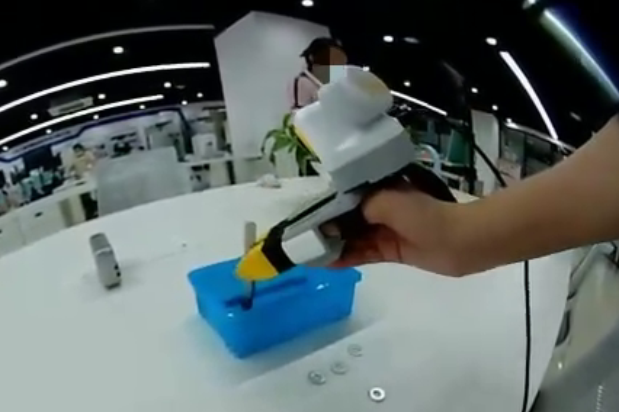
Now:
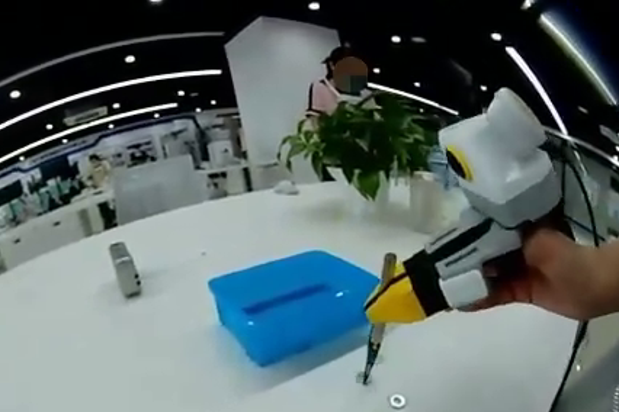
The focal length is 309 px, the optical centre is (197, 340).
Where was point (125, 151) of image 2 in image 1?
[109, 142]
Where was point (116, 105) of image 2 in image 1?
[102, 96]
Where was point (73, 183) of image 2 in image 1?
[55, 174]
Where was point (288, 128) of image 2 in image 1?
[273, 122]
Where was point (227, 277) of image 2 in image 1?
[207, 269]
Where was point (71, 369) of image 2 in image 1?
[51, 361]
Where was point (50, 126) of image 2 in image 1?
[34, 117]
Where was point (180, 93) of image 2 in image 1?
[167, 85]
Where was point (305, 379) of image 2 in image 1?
[285, 372]
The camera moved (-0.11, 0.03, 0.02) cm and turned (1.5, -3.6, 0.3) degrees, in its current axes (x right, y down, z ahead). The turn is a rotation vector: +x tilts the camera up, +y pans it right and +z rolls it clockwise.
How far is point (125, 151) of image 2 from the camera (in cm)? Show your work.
Match in image 1: (109, 142)
Lens distortion: too large to triangulate
Depth by eye ≈ 432.7 cm
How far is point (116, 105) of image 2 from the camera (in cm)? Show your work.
Match in image 1: (102, 96)
Lens distortion: too large to triangulate
Depth by eye ≈ 381.9 cm
